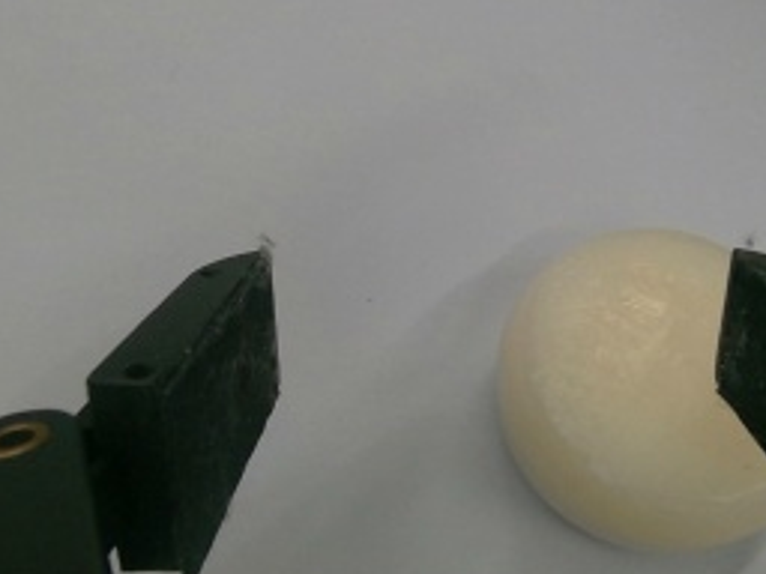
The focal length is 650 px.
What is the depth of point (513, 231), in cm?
18.8
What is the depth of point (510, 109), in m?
0.215
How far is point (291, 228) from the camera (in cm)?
18.6
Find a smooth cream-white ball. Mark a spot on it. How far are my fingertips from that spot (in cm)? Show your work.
Where the fingertips would meet: at (486, 297), depth ≈ 11.4 cm
Smooth cream-white ball: at (638, 455), depth ≈ 12.2 cm
Forward = object depth - fingertip depth = 12.2 - 11.4 = 0.8 cm
Right of the fingertips ≈ 2.9 cm
Down from the fingertips ≈ 3.0 cm
Total distance = √(forward² + right² + down²) = √(0.8² + 2.9² + 3.0²) = 4.2 cm
